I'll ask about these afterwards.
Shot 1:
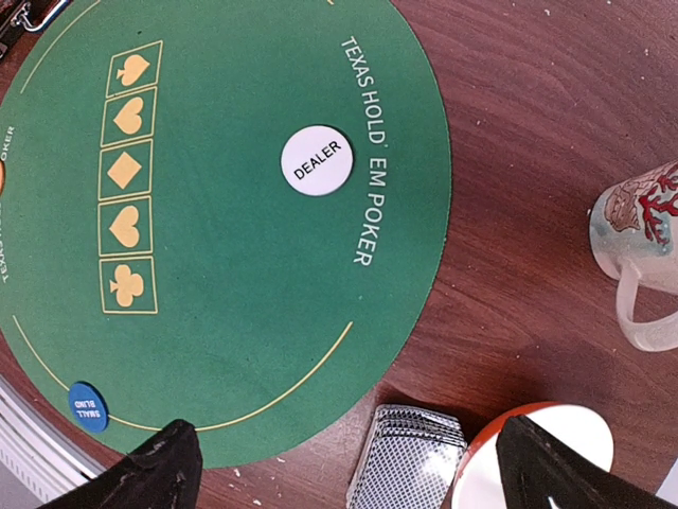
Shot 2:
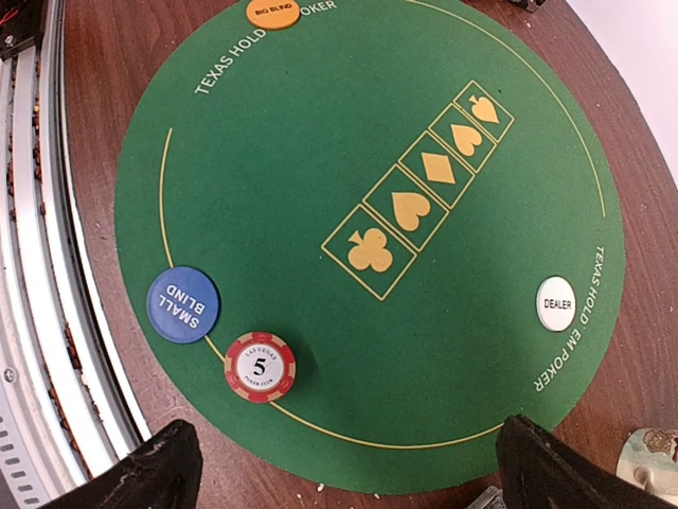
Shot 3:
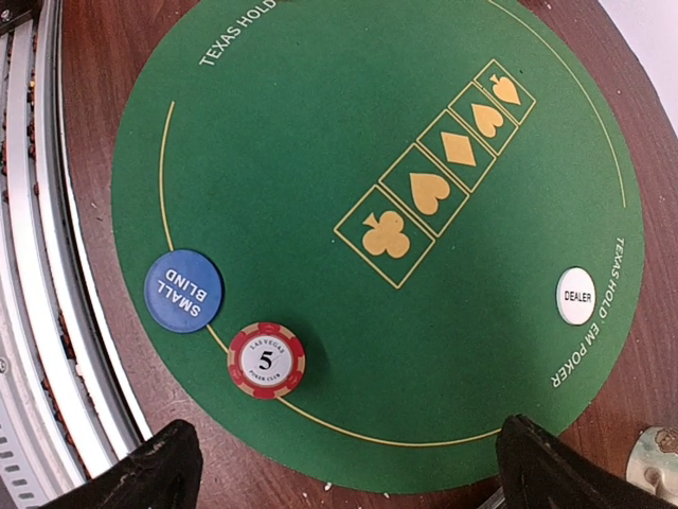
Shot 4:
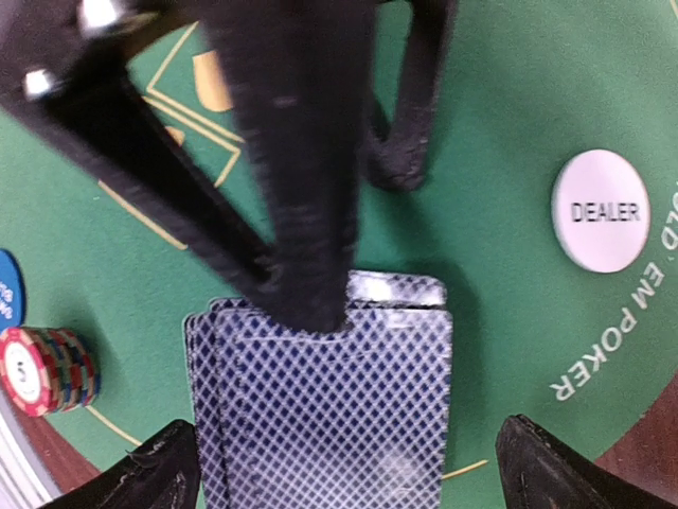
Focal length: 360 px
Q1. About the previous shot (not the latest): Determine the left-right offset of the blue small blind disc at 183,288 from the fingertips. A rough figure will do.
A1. Left 10 cm.

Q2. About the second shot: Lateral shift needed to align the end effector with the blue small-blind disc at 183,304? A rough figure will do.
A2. Left 10 cm.

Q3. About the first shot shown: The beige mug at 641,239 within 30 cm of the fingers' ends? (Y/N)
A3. Y.

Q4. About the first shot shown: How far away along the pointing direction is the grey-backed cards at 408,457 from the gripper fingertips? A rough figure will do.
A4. 8 cm.

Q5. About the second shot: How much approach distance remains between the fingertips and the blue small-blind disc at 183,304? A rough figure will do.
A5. 12 cm.

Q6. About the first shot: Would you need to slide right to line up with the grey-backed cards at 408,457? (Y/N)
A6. Y.

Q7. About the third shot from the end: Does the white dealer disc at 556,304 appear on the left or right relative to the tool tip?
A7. Right.

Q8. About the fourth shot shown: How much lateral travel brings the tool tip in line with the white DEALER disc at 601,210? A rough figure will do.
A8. Right 10 cm.

